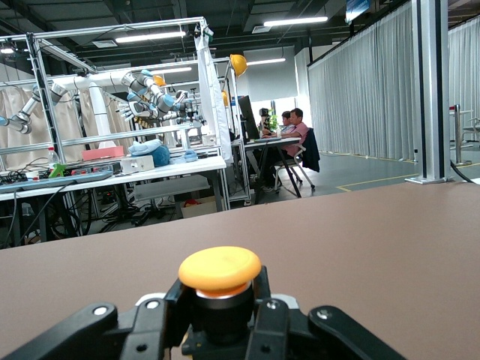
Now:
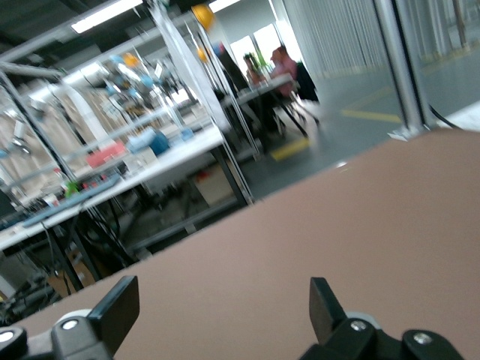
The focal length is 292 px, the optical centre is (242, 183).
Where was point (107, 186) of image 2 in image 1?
[96, 178]
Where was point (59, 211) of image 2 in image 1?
[37, 187]
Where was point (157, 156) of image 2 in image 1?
[155, 166]
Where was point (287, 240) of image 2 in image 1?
[292, 233]
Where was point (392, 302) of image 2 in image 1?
[416, 293]
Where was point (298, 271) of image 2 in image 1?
[303, 257]
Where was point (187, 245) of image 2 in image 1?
[176, 223]
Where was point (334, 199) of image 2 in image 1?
[346, 212]
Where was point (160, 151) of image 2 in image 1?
[160, 165]
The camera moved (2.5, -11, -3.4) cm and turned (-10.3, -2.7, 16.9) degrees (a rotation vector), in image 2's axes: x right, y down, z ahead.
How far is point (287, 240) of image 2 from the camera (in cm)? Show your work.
Match in image 1: (292, 233)
Lens distortion: small
With the camera's turn undone = (292, 233) rotated by (10.3, 2.7, -16.9) degrees = (310, 162)
Disparity in y = 162 - 240 = -78 px
Pixels from centre = 162 - 183 = -21 px
Depth = (focal length * move down - pixels from centre * move ahead) / disparity = (292 * (-11) - (-21) * (-3.4)) / (-78) = (-3212 - 71.4) / (-78) = -3283.4 / (-78) = 42.1 cm
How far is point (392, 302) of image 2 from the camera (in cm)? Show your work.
Match in image 1: (416, 293)
Lens distortion: small
With the camera's turn undone = (416, 293) rotated by (10.3, 2.7, -16.9) degrees = (446, 183)
Disparity in y = 183 - 302 = -119 px
Pixels from centre = 183 - 183 = 0 px
Depth = (focal length * move down - pixels from centre * move ahead) / disparity = (292 * (-11) - 0 * (-3.4)) / (-119) = (-3212 - 0) / (-119) = -3212 / (-119) = 27.0 cm
